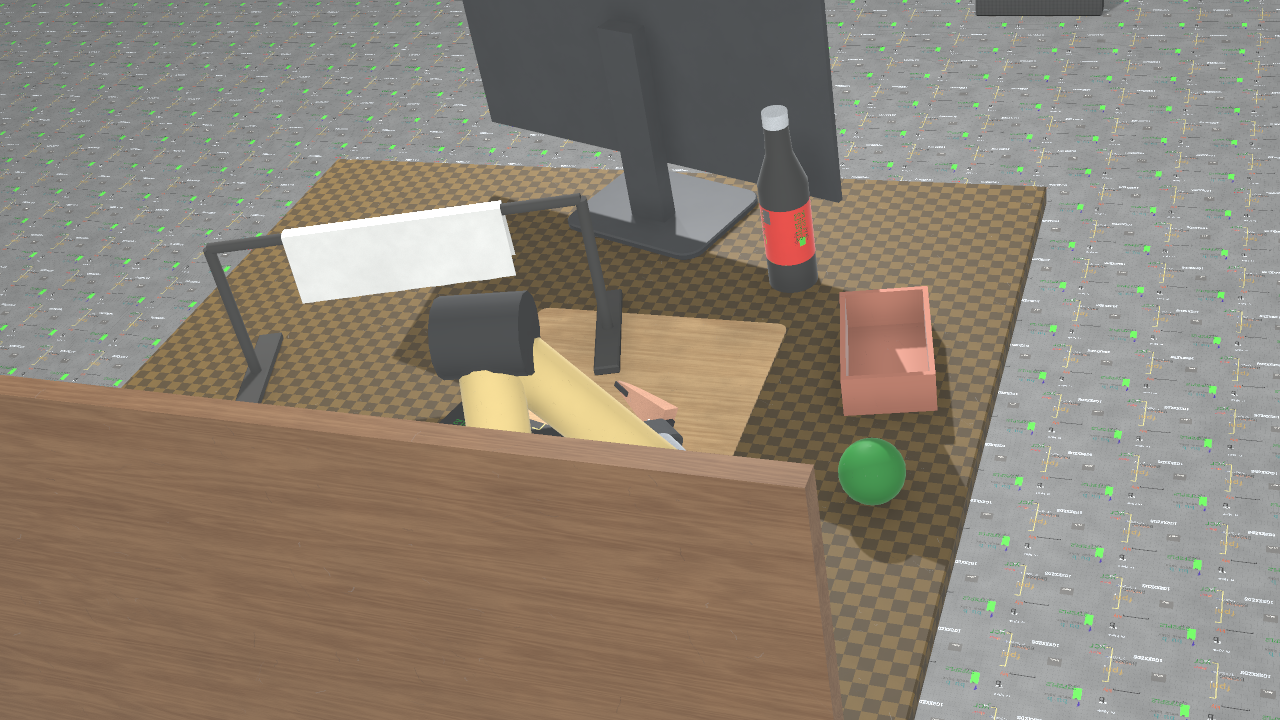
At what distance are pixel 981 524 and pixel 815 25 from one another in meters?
1.238

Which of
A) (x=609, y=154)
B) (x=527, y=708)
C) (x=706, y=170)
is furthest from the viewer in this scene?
(x=609, y=154)

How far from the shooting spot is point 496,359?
1.162 m

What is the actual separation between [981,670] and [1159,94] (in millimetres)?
1936

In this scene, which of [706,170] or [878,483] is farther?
[706,170]

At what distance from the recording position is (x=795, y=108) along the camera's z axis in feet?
5.715

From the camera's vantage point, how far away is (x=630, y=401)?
60.51 inches

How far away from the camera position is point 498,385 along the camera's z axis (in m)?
1.178

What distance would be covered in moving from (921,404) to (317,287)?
2.318 ft

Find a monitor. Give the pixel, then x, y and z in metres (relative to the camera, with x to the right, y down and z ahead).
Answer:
[664, 101], at (0.031, -0.325, 1.869)

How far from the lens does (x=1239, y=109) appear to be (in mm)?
3598

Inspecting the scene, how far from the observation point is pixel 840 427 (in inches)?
62.46

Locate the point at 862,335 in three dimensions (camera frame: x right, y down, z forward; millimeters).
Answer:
(255, -28, 1705)

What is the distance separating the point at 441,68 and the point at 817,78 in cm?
299.8

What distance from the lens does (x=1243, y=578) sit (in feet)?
7.960

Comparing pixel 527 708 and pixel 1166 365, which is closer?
pixel 527 708

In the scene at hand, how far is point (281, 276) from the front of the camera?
2.025 metres

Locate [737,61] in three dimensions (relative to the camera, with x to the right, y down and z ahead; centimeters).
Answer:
(11.5, -35.3, 175.6)

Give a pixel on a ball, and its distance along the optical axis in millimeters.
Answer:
[872, 471], 1441 millimeters
